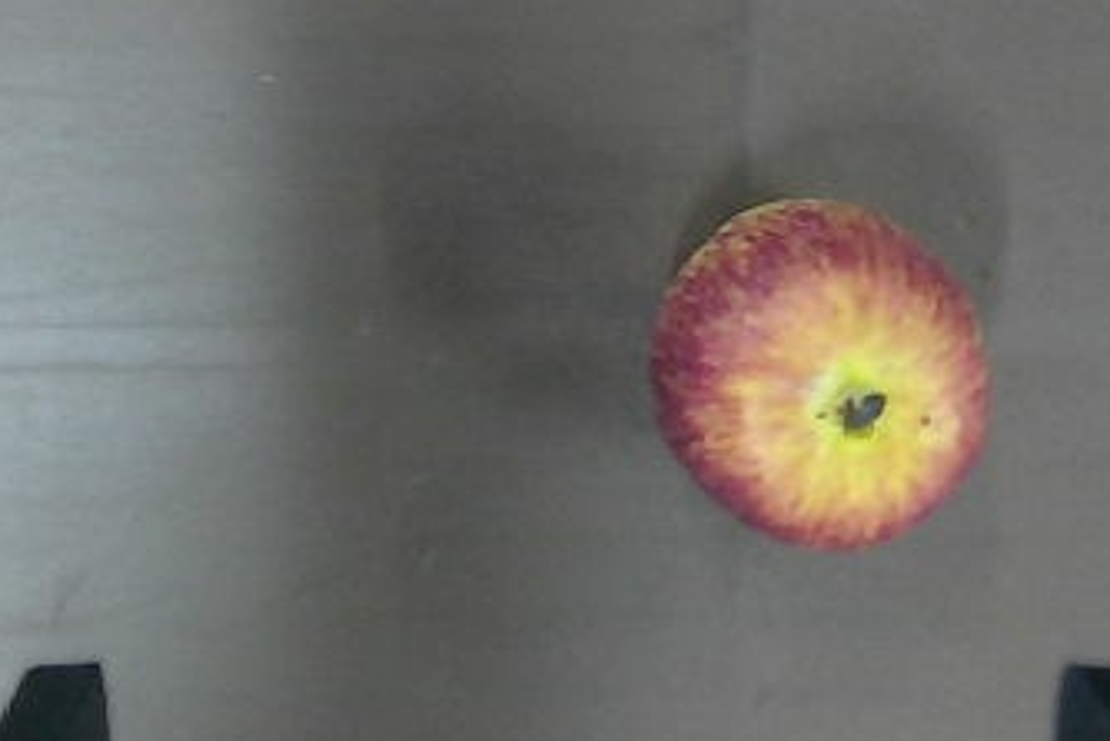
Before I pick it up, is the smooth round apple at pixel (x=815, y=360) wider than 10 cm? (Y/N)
N
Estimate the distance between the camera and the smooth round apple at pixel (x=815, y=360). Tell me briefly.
Looks like 30.0 cm.
